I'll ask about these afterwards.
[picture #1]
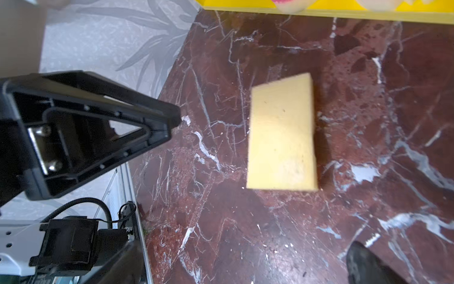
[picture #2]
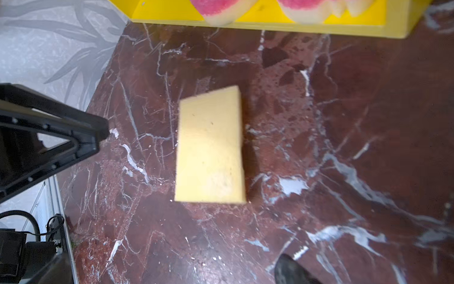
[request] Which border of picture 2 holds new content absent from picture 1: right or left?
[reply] Right.
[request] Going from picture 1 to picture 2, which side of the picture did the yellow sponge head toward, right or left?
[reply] Left.
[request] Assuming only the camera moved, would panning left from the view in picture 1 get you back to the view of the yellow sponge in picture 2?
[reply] No.
